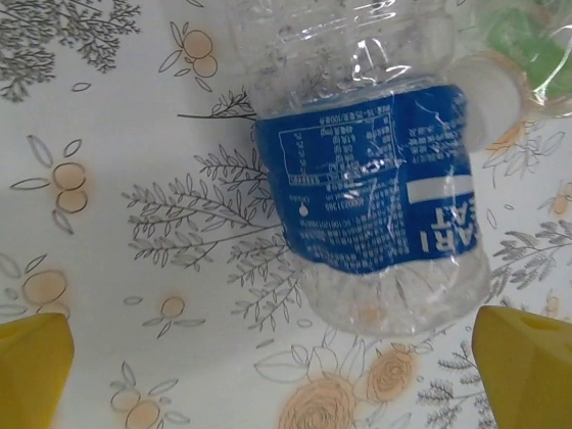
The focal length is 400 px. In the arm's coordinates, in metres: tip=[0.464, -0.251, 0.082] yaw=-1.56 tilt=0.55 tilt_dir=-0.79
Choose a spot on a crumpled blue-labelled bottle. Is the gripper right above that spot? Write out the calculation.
Crumpled blue-labelled bottle: pixel (371, 194)
Going straight down, the gripper lands at: (203, 266)
Offset right in the image ≈ 0.031 m
Offset up in the image ≈ 0.030 m
Image right, in the arm's axes = (cos(yaw), sin(yaw)) = (cos(-1.56), sin(-1.56)) = (0.011, -1.000)
Image up, in the arm's axes = (-sin(yaw), cos(yaw)) = (1.000, 0.011)
Move = offset right * image right + offset up * image up = 0.031 * (0.011, -1.000) + 0.030 * (1.000, 0.011) = (0.030, -0.031) m
New position = tip + move = (0.464, -0.251) + (0.030, -0.031) = (0.494, -0.282) m
Distance to move = sqrt(0.030^2 + (-0.031)^2) = 0.043 m
Lined up (within 0.02 m)? 0.043 >= 0.02, so no
